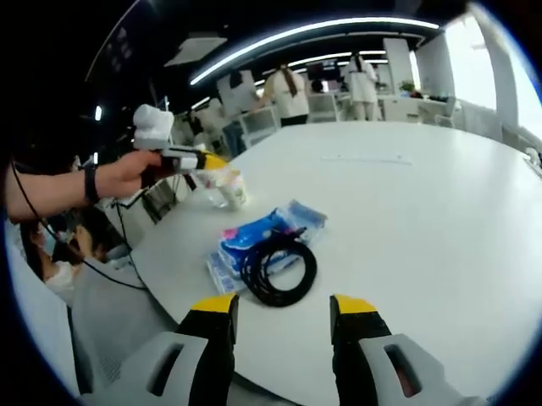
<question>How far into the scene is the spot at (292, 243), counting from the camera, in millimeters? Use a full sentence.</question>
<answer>The distance between the lens and the spot at (292, 243) is 270 millimeters.</answer>
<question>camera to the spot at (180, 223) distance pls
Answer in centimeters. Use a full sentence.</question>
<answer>The spot at (180, 223) appears at a camera distance of 47.1 centimeters.</answer>
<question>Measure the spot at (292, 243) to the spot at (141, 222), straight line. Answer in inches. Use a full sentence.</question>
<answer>distance from the spot at (292, 243) to the spot at (141, 222) is roughly 69.0 inches</answer>
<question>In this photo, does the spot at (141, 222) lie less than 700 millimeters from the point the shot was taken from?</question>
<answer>nope</answer>
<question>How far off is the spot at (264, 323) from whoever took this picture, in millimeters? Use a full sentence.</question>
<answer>The depth of the spot at (264, 323) is 199 millimeters.</answer>
